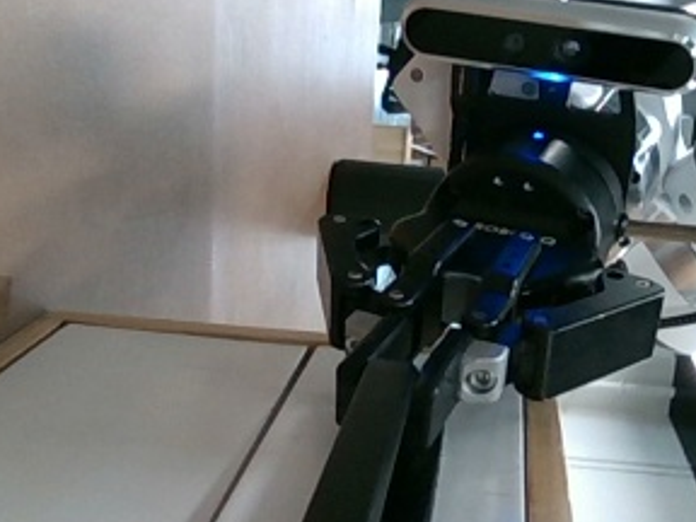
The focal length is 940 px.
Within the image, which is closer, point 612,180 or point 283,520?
point 283,520

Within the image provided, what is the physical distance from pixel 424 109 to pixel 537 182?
65 mm

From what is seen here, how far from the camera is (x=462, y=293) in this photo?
0.296 metres

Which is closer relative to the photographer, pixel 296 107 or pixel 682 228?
pixel 682 228

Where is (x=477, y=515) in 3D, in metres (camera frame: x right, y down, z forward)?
(0.035, 0.068, 0.248)

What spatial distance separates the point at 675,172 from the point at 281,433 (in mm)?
277

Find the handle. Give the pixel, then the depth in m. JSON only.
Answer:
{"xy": [363, 491], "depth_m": 0.191}

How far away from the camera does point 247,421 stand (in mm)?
306

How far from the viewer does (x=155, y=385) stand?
1.075 feet

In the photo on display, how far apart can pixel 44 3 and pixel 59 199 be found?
7.9cm

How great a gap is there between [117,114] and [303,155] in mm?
453

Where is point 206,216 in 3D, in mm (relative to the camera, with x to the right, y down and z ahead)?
(-90, -29, 604)

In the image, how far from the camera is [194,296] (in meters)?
0.595

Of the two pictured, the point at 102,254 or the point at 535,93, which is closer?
the point at 535,93

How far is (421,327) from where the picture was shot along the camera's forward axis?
29.3 cm

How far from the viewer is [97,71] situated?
42.3 cm

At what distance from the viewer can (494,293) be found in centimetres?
29.6

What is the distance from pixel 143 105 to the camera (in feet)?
1.583
